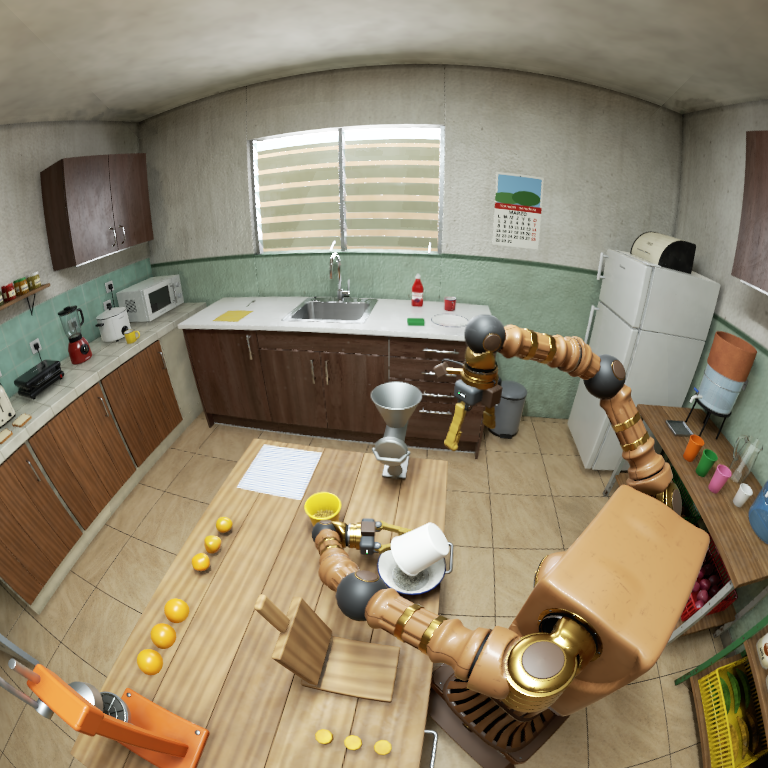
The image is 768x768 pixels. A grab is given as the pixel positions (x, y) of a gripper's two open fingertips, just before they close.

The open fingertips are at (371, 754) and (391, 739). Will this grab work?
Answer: Yes

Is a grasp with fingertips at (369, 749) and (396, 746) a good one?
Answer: Yes

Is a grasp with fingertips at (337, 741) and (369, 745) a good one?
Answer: Yes

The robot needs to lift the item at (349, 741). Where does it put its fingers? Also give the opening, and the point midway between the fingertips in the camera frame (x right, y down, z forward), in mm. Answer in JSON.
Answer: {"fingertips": [[344, 752], [361, 734]], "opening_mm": 55, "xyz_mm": [-62, 727, 472]}

